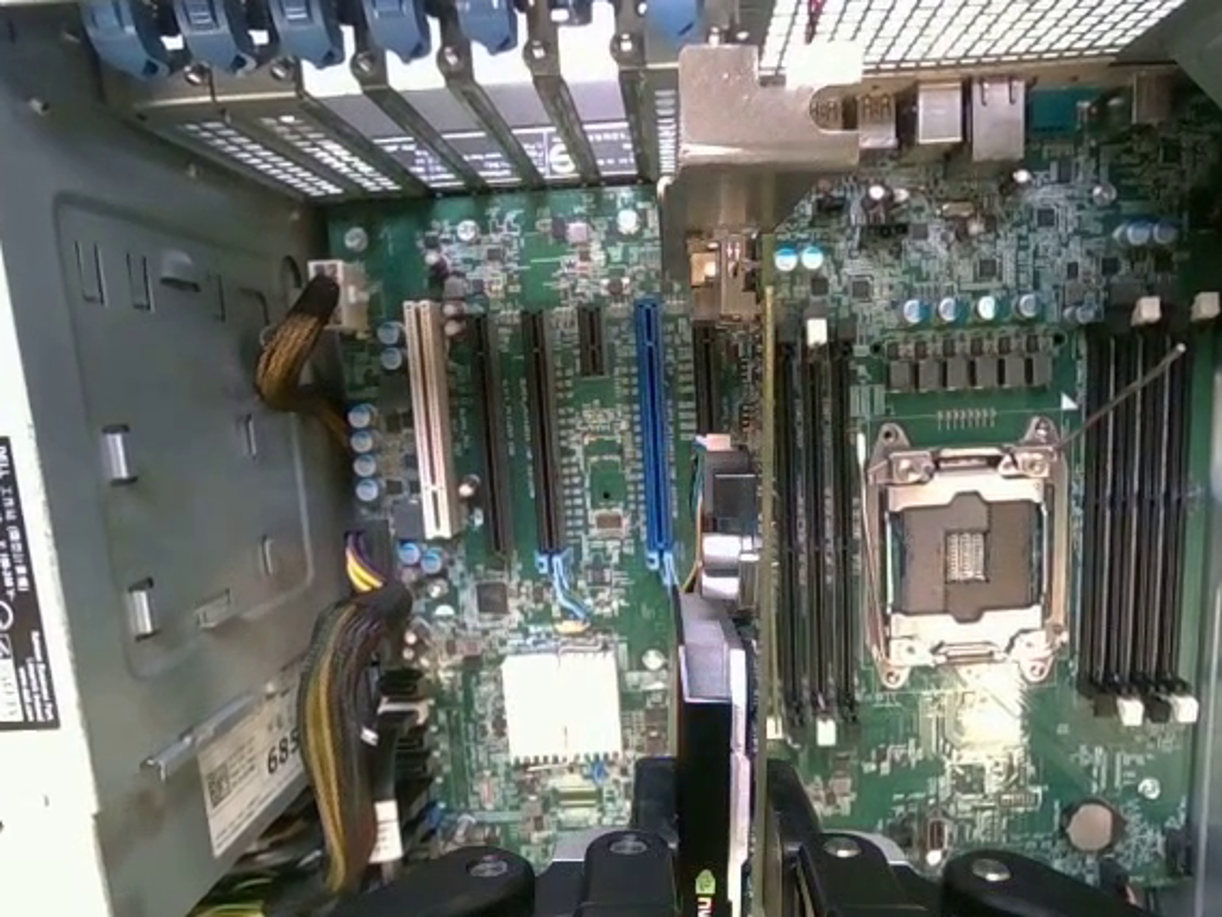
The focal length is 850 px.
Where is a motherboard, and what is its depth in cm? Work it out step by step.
Position in the image: (963, 696)
Edges: (354, 459), (1204, 491)
Size in the image = √((1204 - 354)² + (491 - 459)²) = 851 px
Actual size ≈ 31.7 cm
Distance = focal length · actual size / size in the image = 850 · 31.7 / 851 = 31.7 cm
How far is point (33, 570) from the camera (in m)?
0.181
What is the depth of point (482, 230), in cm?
30.5
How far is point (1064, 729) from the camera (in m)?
0.332
